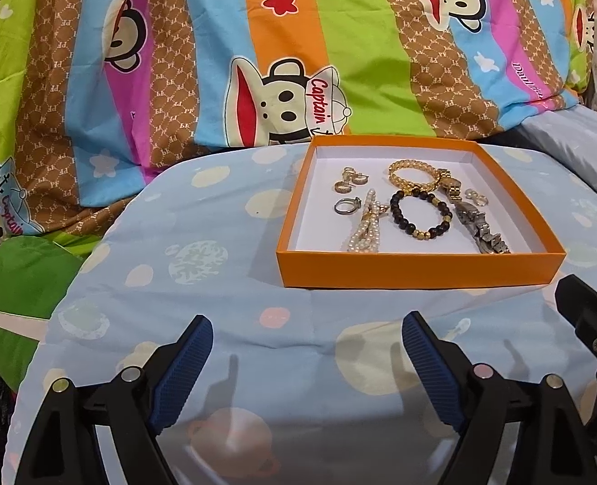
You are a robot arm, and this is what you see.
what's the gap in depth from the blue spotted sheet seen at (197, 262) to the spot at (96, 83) by 13.3 cm
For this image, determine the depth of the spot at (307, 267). Depth: 16.8 cm.
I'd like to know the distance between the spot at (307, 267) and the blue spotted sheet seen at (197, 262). approx 9.8 cm
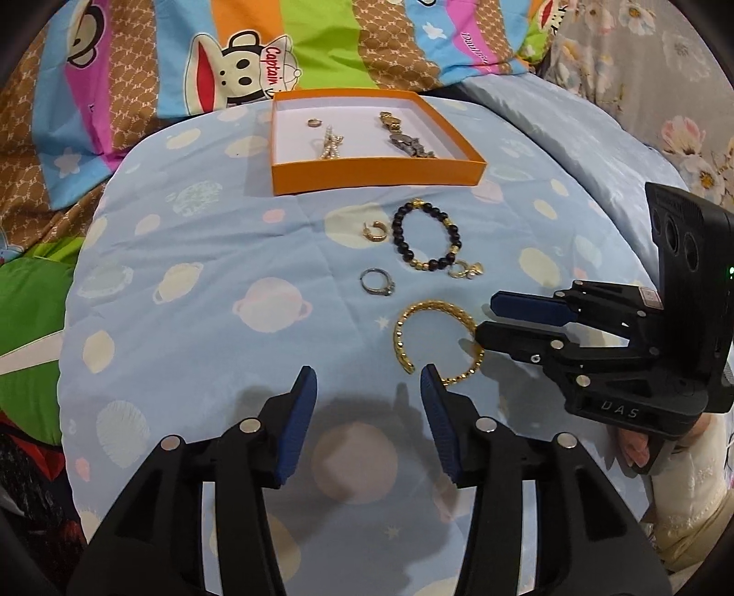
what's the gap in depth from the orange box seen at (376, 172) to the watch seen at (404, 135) by 5.0 cm
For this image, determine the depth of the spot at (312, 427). Depth: 14.1 cm.
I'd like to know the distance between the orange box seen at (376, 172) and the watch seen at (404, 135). approx 9.5 cm
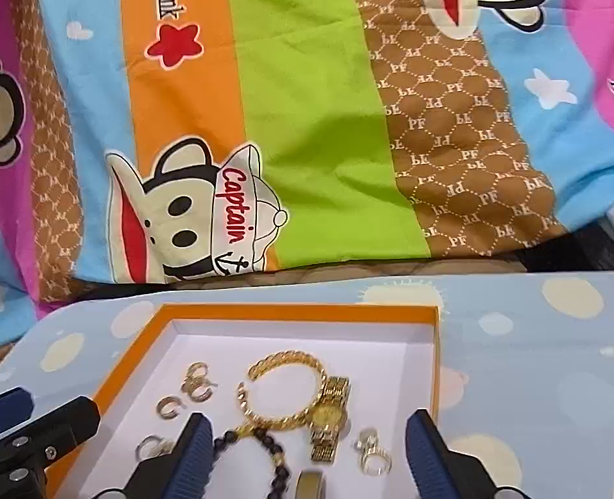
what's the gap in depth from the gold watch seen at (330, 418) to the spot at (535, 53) by 18.9 cm
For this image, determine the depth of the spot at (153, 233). Depth: 42.1 cm.
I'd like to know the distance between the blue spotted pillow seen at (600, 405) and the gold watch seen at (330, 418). approx 16.1 cm
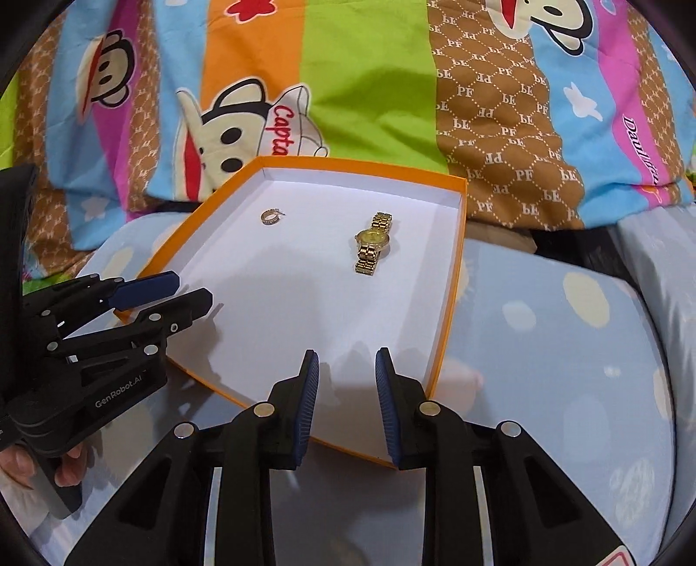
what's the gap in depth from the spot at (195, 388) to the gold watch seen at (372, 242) by 4.6 cm
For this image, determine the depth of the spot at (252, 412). Depth: 7.4 cm.
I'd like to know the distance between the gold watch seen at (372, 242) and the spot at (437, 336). approx 7.6 cm
